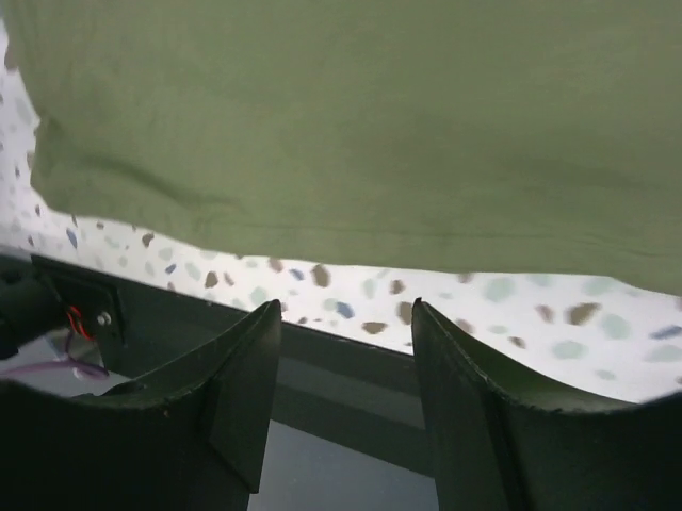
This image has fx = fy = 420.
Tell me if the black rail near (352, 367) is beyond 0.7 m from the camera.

no

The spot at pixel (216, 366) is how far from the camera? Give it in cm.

around 8.7 cm

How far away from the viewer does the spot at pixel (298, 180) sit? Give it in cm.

around 29.6 cm

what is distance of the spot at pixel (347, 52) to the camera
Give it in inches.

around 9.8 in

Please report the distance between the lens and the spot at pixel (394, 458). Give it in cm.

around 35.6 cm

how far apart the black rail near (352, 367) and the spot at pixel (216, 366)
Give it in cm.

around 26.1 cm

